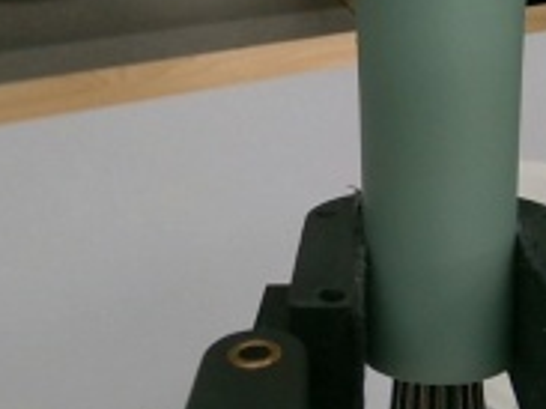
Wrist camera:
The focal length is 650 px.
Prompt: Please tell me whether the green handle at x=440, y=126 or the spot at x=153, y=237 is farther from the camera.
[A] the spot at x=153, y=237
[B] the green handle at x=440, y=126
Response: [A] the spot at x=153, y=237

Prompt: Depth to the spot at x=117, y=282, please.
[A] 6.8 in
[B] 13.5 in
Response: [B] 13.5 in

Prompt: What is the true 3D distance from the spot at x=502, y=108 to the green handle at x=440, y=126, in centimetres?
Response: 0.9 cm

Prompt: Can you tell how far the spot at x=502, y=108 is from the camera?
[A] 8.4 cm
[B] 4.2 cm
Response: [A] 8.4 cm

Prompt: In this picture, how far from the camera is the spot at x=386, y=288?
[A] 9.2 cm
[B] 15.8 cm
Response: [A] 9.2 cm

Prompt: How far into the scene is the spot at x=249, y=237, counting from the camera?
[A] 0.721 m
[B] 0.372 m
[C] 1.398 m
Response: [B] 0.372 m

